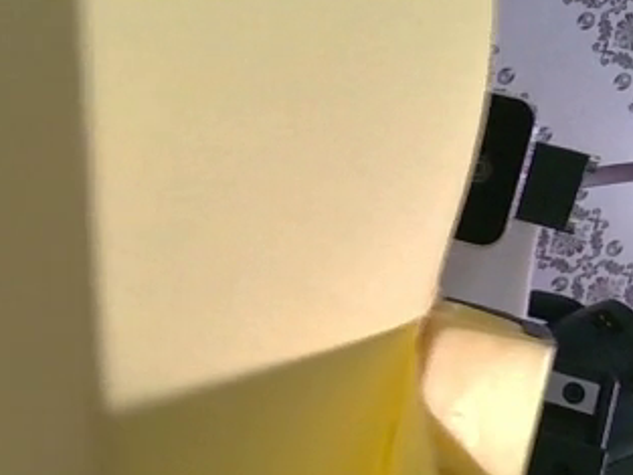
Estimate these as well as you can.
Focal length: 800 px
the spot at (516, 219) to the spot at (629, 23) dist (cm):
52.1
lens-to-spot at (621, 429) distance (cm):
28.0
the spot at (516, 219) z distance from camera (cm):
22.6
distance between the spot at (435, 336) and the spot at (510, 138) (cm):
9.8
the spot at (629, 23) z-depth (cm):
67.4
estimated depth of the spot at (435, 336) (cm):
14.1
